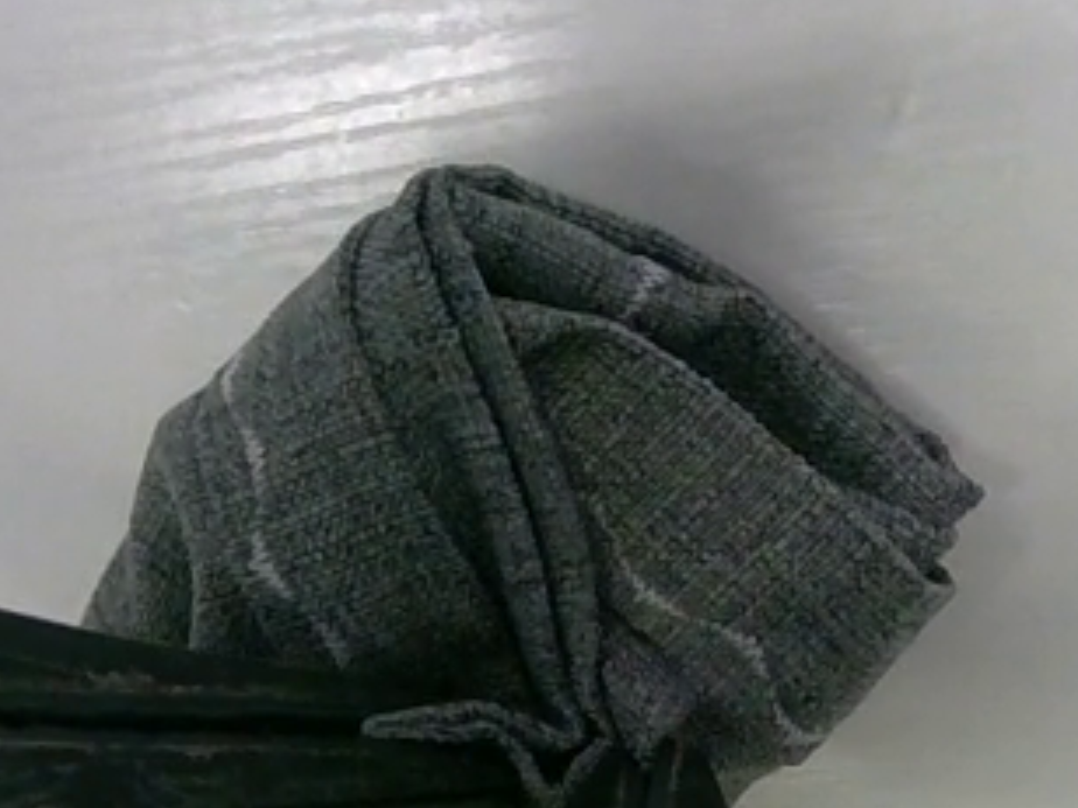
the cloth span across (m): 0.080
